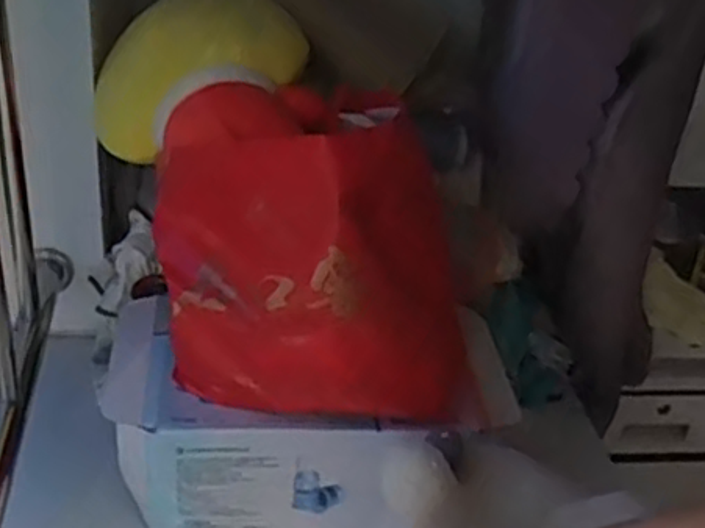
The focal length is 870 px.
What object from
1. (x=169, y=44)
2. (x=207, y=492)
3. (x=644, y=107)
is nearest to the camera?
(x=207, y=492)

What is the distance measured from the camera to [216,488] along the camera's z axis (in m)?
0.816

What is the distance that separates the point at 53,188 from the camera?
1.000 metres

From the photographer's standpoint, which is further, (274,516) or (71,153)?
(71,153)

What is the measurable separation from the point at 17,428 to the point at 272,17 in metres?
0.495

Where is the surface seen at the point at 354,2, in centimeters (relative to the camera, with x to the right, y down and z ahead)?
(0.2, -35.0, 116.4)

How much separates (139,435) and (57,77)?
417 millimetres

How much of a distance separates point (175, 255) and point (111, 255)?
29.2 cm

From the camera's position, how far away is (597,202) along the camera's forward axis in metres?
1.027

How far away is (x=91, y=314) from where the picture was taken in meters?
1.046

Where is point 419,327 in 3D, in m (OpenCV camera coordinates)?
(0.059, 0.056, 0.772)

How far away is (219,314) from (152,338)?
0.173 m

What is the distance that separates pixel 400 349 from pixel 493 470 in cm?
12.7

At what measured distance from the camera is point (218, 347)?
77.5 centimetres

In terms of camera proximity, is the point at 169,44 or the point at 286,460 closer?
the point at 286,460

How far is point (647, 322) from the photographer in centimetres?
120.3

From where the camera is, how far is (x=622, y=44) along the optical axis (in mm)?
907

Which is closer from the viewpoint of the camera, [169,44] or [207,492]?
[207,492]

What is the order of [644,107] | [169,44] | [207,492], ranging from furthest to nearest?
1. [644,107]
2. [169,44]
3. [207,492]

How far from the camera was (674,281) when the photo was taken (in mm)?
1254

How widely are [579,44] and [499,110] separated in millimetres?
143

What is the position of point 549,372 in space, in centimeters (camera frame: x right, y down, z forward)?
(23.4, 12.9, 104.6)

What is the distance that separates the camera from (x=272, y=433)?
0.812 meters
